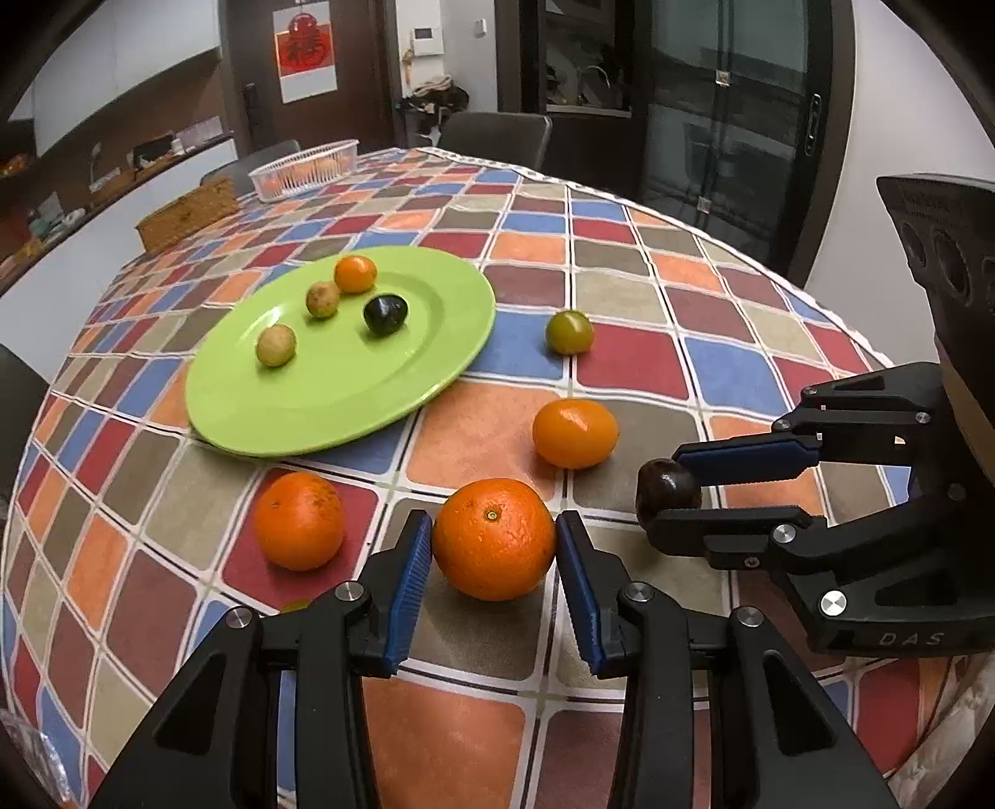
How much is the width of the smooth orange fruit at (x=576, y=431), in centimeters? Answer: 3.8
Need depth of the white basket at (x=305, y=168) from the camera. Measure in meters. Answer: 0.569
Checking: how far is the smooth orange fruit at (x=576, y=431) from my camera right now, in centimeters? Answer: 15.5
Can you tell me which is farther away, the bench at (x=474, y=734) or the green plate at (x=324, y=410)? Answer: green plate
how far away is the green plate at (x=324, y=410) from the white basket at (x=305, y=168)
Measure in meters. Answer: 0.691
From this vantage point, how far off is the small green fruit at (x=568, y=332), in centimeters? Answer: 21.1
